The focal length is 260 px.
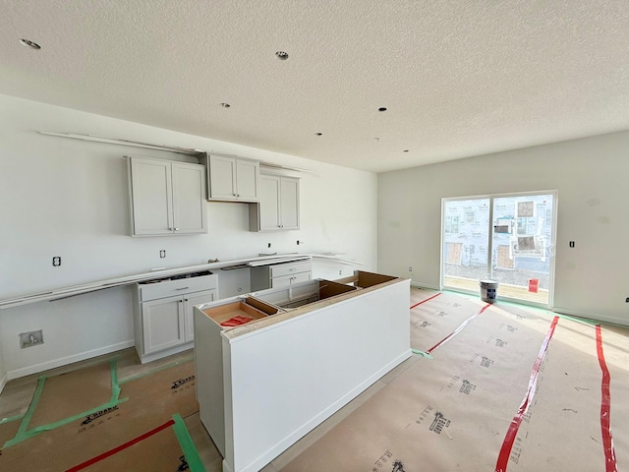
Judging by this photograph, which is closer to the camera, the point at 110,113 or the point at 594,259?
the point at 110,113

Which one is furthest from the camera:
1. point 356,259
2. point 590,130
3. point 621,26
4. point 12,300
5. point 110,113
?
point 356,259

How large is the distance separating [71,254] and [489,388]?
452 cm

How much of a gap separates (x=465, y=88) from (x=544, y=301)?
4156 mm

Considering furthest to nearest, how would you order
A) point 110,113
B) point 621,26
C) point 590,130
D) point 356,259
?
point 356,259, point 590,130, point 110,113, point 621,26

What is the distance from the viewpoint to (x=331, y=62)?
202 centimetres

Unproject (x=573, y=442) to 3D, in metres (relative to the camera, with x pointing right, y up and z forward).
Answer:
(1.85, -1.47, 1.88)

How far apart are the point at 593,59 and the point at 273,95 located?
2580 millimetres

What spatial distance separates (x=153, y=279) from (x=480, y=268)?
568 centimetres

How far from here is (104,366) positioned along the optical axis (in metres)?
2.90

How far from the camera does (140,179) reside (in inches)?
118

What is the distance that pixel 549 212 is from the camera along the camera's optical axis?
14.5 feet

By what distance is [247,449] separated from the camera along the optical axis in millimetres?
1634

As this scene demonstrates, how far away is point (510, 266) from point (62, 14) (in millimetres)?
6414

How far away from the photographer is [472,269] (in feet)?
17.8

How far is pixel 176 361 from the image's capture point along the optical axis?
3012 millimetres

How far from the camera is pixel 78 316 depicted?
2.97 metres

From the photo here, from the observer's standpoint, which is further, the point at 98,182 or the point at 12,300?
the point at 98,182

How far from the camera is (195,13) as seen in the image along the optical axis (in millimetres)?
1549

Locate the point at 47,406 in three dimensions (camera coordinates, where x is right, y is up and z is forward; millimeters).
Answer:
(-2311, -1477, 2277)

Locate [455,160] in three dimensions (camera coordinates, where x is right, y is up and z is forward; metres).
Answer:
(2.89, 1.54, 5.39)

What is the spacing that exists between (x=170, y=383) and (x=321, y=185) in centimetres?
411

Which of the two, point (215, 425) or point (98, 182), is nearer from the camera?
point (215, 425)
